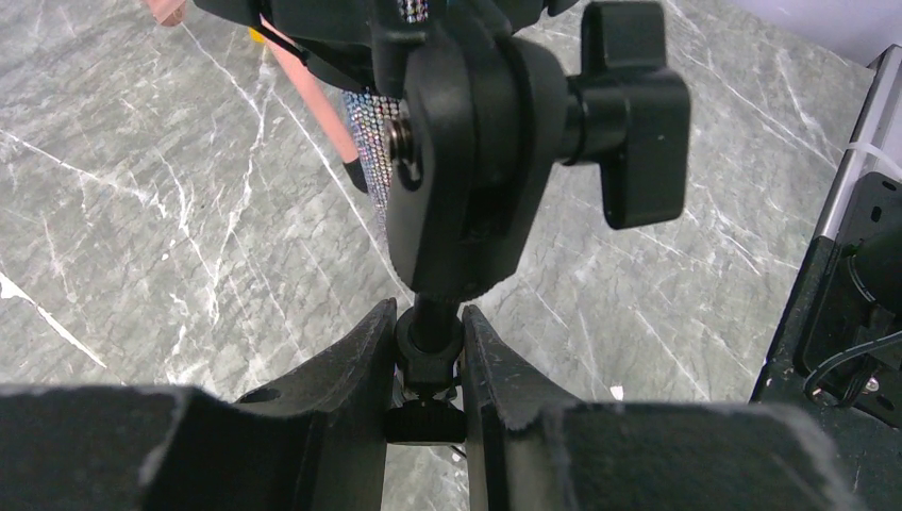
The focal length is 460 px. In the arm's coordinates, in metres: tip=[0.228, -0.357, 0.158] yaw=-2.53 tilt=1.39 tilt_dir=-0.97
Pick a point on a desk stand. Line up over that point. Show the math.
Desk stand: at (469, 181)
Spot straight below the gripper: (431, 312)
Offset right in the picture ≈ 0.003 m
Offset up in the picture ≈ -0.013 m, after correcting for the viewing angle (in raw pixels, the point is above the landing spot)
Picture right, in the arm's axes = (cos(yaw), sin(yaw)) = (cos(-2.53), sin(-2.53)) = (-0.819, -0.574)
Picture up, in the arm's axes = (-sin(yaw), cos(yaw)) = (0.574, -0.819)
Move = offset right * picture right + offset up * picture up = 0.003 * (-0.819, -0.574) + (-0.013) * (0.574, -0.819) = (-0.010, 0.009) m
Goal = tip + move = (0.228, -0.357) + (-0.010, 0.009) = (0.218, -0.348) m
Distance to move = sqrt((-0.010)^2 + 0.009^2) = 0.013 m
Lined up to begin with (within 0.02 m)? 0.013 < 0.02, so yes
